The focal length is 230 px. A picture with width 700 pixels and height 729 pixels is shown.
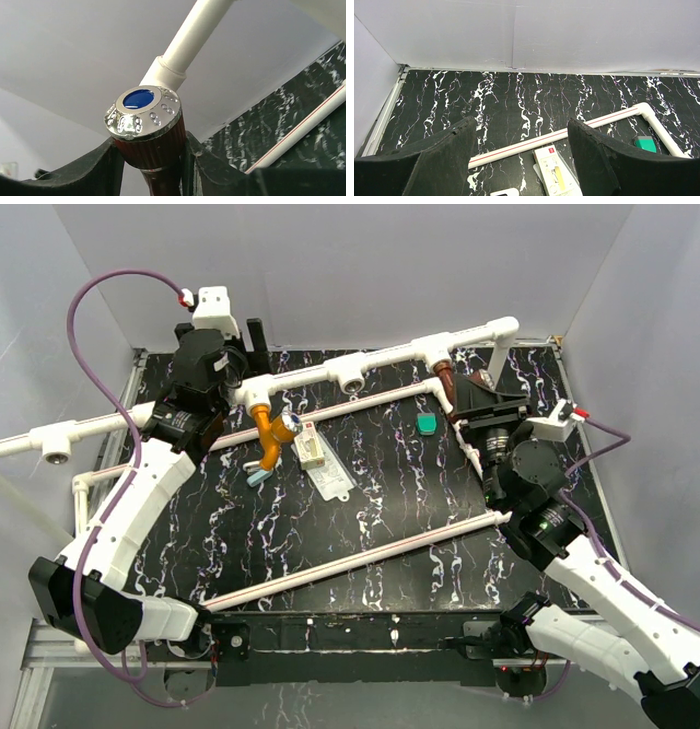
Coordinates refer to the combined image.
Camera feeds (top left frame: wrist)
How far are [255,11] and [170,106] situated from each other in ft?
1.72

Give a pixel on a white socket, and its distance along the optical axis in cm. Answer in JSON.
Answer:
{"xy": [167, 73], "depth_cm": 19.6}

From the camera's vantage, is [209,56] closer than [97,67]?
Yes

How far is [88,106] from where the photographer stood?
85.9 centimetres

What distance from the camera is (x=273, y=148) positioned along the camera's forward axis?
0.52m

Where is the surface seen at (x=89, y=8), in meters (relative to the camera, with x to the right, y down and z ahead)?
(-0.217, -0.234, 0.588)

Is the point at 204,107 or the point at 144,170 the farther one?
the point at 204,107

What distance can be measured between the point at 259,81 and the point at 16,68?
2.677 feet

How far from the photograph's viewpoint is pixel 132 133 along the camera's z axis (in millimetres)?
100

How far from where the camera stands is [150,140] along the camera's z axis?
0.10 metres

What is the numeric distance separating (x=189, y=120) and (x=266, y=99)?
275 mm

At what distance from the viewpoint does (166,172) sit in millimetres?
118

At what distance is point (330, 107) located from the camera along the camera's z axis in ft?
1.50

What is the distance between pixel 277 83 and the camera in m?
0.66

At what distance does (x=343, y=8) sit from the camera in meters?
0.18

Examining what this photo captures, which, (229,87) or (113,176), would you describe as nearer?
(113,176)

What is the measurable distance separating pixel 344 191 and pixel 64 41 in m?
0.75

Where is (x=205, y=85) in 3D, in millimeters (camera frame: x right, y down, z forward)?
(98, -39, 708)
